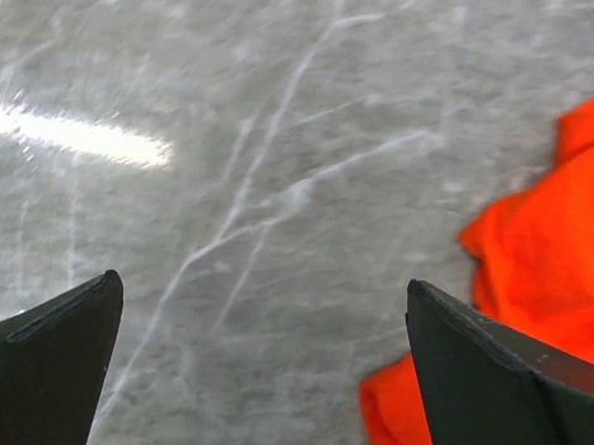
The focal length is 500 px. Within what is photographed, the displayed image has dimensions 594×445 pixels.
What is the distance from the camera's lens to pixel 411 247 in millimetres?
282

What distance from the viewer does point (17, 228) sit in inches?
9.02

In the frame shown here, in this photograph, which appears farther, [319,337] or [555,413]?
[319,337]

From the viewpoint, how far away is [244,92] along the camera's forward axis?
0.26m

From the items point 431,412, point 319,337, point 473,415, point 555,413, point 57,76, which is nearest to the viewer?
point 555,413

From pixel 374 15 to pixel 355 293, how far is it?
15.2 cm

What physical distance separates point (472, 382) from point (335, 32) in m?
0.22

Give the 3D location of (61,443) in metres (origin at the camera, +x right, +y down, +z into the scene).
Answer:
(-0.053, 0.050, 0.109)

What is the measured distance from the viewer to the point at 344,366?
0.27 meters

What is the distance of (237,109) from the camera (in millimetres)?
256

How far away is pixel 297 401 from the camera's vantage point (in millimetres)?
265

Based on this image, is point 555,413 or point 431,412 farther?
point 431,412

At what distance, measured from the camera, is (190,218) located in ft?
0.82

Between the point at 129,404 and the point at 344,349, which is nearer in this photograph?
the point at 129,404

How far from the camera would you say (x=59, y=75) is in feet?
0.77

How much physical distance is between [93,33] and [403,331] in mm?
224

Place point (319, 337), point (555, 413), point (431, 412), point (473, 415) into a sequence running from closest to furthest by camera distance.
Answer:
point (555, 413)
point (473, 415)
point (431, 412)
point (319, 337)

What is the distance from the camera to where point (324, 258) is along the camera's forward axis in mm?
269

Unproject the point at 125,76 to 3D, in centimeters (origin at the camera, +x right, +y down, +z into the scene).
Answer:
(-8.4, -7.1, 24.1)

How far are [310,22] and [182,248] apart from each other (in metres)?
0.14

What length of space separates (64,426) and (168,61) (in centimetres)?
18.6

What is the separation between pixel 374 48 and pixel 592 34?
0.15 meters

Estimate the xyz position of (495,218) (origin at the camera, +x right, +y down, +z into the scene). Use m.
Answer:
(0.112, -0.002, 0.285)
